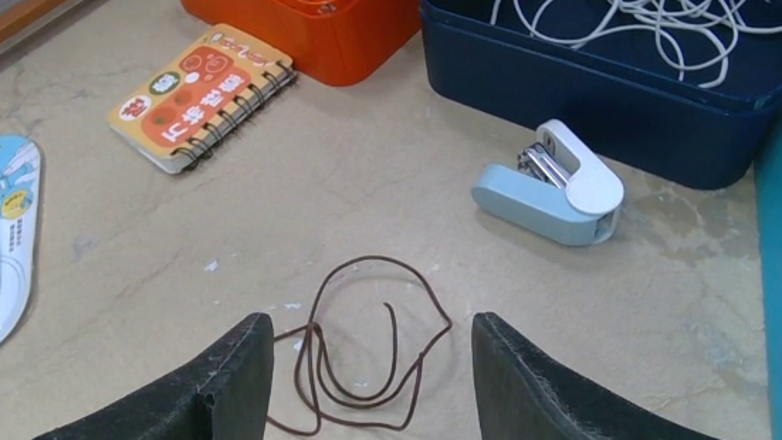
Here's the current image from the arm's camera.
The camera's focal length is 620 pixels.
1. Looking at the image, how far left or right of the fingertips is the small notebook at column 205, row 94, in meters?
Left 0.106 m
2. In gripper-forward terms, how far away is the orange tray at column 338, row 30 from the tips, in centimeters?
~23.9 cm
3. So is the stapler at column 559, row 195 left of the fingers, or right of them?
Right
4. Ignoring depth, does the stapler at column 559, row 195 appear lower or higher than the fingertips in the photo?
Higher
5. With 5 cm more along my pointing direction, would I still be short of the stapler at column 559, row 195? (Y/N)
Y
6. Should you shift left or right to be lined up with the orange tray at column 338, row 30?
Left
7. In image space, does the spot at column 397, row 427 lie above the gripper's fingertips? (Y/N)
N
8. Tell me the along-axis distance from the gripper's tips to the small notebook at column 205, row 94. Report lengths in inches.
~9.5 in
